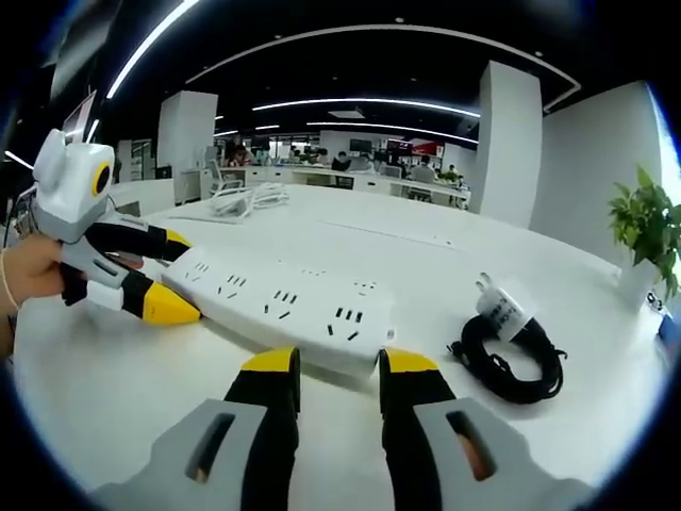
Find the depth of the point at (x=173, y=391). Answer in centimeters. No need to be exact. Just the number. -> 9
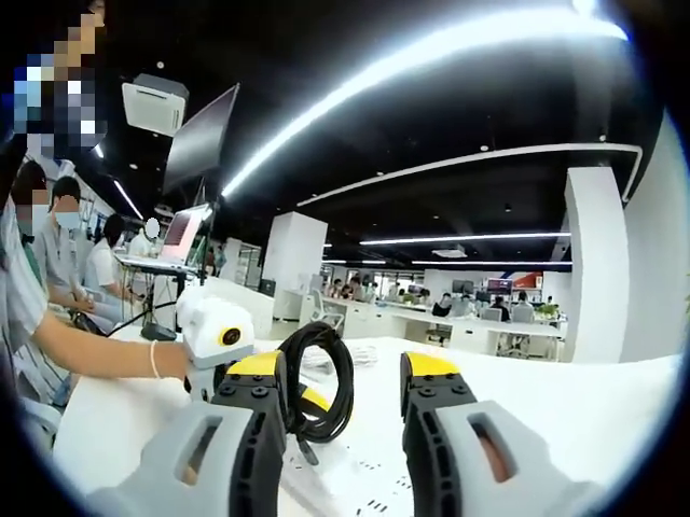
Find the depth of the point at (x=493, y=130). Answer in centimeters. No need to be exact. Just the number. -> 184
